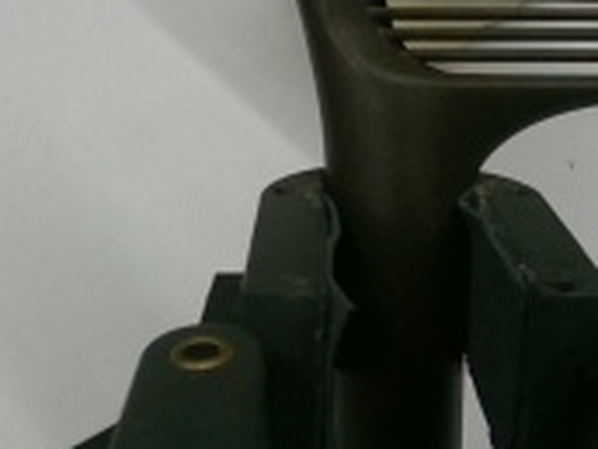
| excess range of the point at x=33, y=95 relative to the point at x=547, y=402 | 7.3 inches |
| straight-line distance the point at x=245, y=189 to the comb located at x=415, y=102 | 6.0 inches |
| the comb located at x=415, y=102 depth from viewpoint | 3.6 inches |
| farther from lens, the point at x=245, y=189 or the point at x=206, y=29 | the point at x=206, y=29 |
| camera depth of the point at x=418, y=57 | 3.7 inches |
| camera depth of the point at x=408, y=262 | 3.7 inches |
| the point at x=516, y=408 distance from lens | 3.0 inches |
